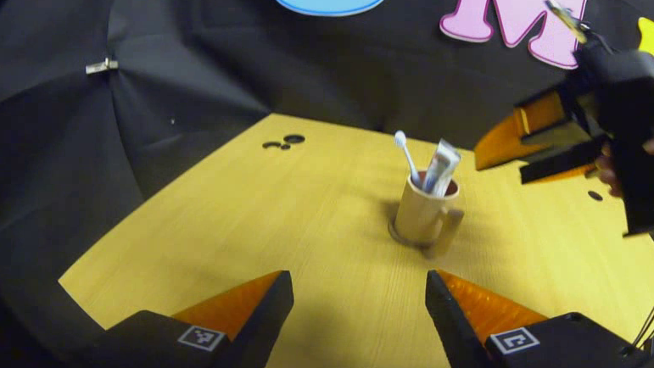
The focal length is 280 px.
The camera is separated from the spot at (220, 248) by 35.8 cm.
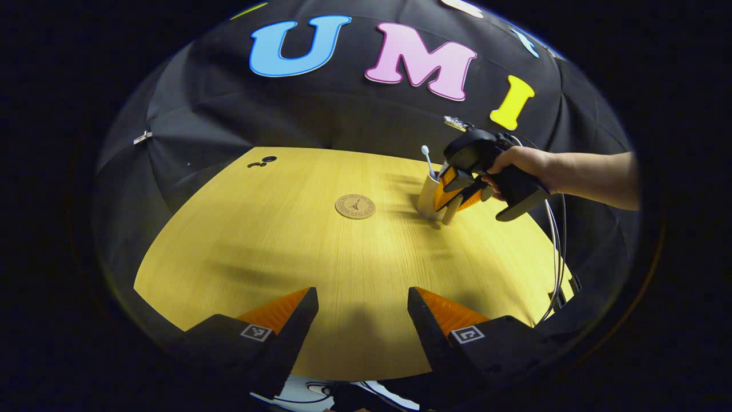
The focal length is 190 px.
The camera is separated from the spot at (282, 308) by 10.1 cm.
